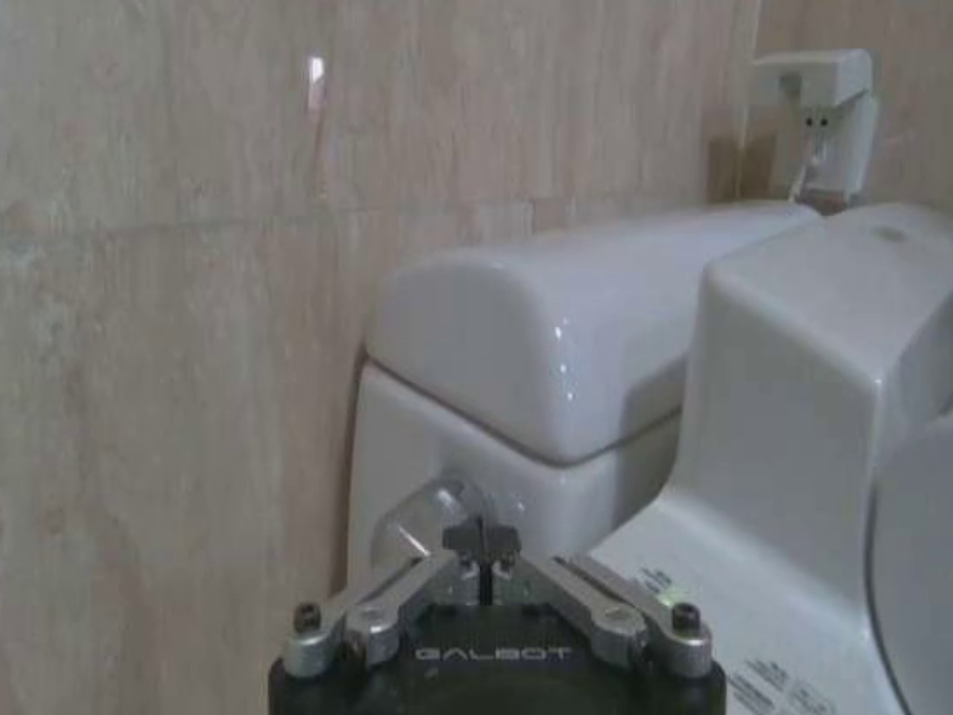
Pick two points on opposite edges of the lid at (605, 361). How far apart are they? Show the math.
True span ~ 11.0 cm
Opposite edges: (582, 230), (620, 441)
Span in the image = sqrt((620 - 582)**2 + (441 - 230)**2) = 214 px
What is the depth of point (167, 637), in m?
0.298
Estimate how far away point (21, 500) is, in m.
0.244
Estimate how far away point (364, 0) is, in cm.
33.5
